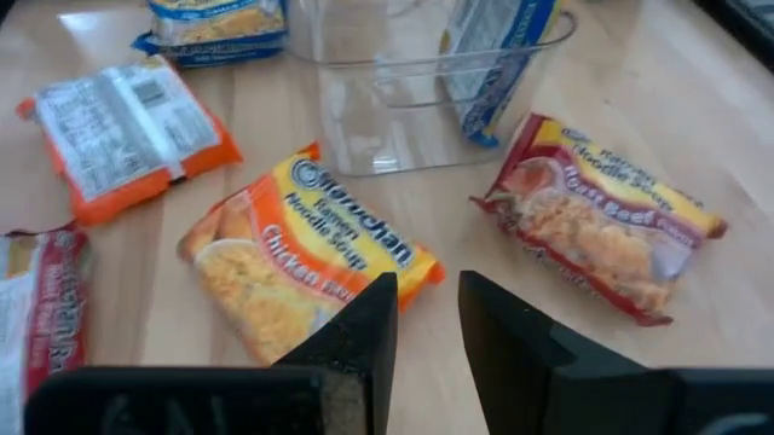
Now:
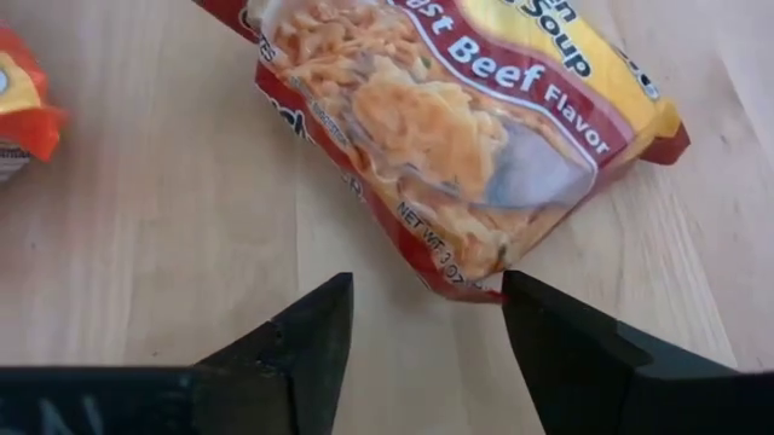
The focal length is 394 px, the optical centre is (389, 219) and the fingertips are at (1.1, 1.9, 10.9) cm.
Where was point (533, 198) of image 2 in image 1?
[671, 272]
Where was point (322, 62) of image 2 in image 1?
[552, 225]
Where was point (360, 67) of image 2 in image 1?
[572, 225]
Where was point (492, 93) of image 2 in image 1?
[632, 226]
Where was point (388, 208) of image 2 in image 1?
[608, 287]
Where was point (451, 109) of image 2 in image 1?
[620, 238]
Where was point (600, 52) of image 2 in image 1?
[674, 197]
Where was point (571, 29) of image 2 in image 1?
[656, 189]
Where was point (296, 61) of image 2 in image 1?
[535, 225]
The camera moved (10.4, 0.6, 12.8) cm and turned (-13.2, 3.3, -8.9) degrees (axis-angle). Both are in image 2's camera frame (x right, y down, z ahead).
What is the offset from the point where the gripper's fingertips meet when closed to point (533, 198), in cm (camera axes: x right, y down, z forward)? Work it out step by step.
Match in image 1: (671, 272)
Lens distortion: too large to triangulate
Depth ≈ 9.4 cm
Right of the camera = (x - centre x) × depth / focal length = (533 - 389) × 9.4 / 394 = 3.4 cm
Down from the camera = (y - centre y) × depth / focal length = (198 - 219) × 9.4 / 394 = -0.5 cm
Offset = (right, down, depth) - fingertips = (3.4, -0.5, 9.4) - (1.1, 1.9, 10.9) = (2.3, -2.4, -1.5) cm
Between the fingers? no
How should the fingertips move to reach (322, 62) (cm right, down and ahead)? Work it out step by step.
Match in image 1: (552, 225)
Lens distortion: small
Corrected for the turn = (552, 225) rotated by (13.2, -3.3, 8.9) degrees = (533, 158)
Disparity in x = 533 - 322 = 211 px
Pixels from centre = 533 - 389 = 144 px
Depth = (focal length × move right - pixels from centre × move ahead) / disparity = (394 × 10.4 - 144 × 12.8) / 211 = (4097.6 - 1843.2) / 211 = 2254.4 / 211 = 10.7 cm
Right of the camera = (x - centre x) × depth / focal length = (322 - 389) × 10.7 / 394 = -1.8 cm
Down from the camera = (y - centre y) × depth / focal length = (62 - 219) × 10.7 / 394 = -4.3 cm
Offset = (right, down, depth) - fingertips = (-1.8, -4.3, 10.7) - (1.1, 1.9, 10.9) = (-2.9, -6.2, -0.2) cm
Between the fingers? no
